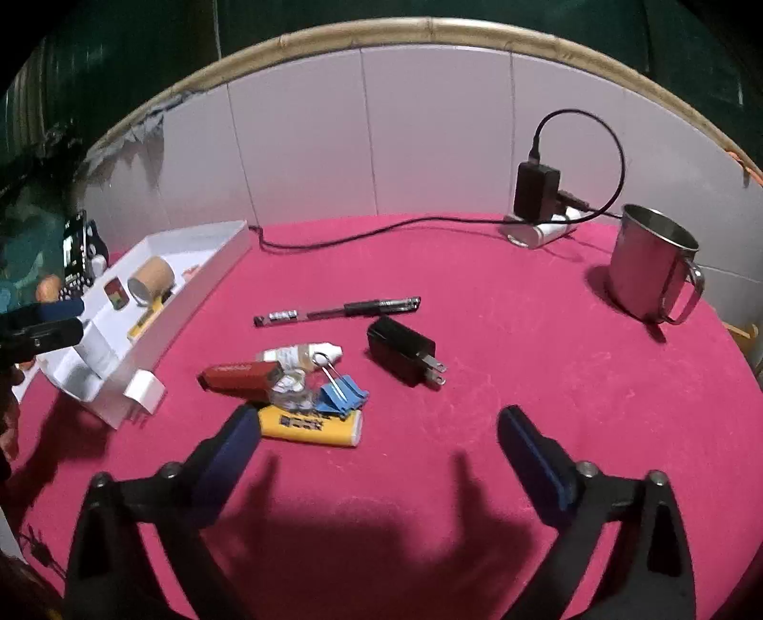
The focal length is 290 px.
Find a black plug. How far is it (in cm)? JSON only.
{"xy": [403, 351], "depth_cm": 17.7}
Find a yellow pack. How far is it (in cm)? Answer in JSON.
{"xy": [310, 427], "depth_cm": 15.8}
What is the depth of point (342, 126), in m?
0.33
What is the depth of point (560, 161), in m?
0.32
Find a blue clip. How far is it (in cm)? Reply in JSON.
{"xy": [341, 396], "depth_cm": 16.1}
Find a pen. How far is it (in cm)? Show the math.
Pixel: (334, 310)
Edge pixels: (253, 319), (420, 303)
Size in the image = √((420 − 253)² + (319 − 303)²) = 168 px
True size ≈ 14.6 cm
Distance from the camera = focal length × true size ÷ size in the image = 290 × 14.6 ÷ 168 = 25.2 cm
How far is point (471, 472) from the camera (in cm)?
13.9
